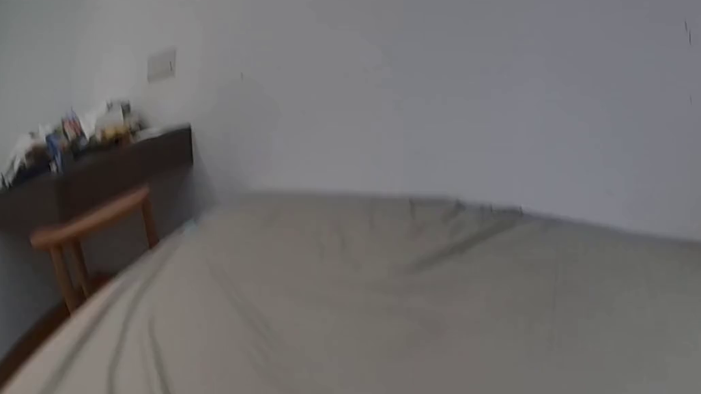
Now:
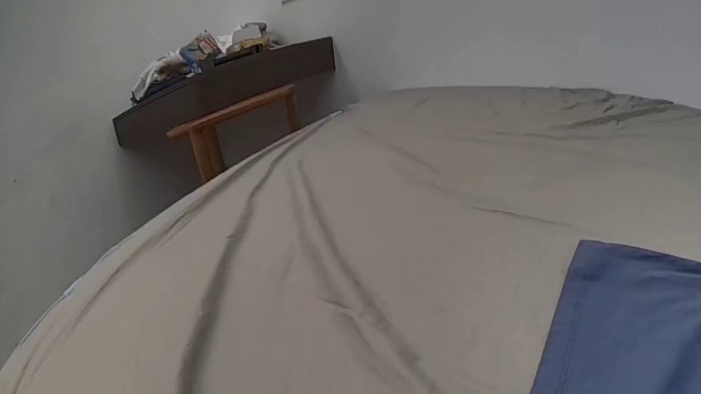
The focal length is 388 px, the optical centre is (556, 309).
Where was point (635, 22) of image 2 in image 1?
[486, 128]
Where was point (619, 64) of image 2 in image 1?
[469, 171]
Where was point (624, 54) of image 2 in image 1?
[475, 162]
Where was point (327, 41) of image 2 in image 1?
[186, 132]
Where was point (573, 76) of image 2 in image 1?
[424, 184]
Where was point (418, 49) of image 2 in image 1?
[273, 148]
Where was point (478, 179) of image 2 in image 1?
[318, 364]
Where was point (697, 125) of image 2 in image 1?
[542, 242]
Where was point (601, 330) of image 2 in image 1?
out of view
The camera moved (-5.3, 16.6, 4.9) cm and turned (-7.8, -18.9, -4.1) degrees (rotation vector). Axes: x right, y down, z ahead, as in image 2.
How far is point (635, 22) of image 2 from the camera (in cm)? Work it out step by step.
In image 1: (486, 128)
Lens distortion: too large to triangulate
Depth by eye ≈ 91.4 cm
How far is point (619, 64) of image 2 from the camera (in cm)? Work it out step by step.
In image 1: (469, 171)
Lens distortion: too large to triangulate
Depth by eye ≈ 100.6 cm
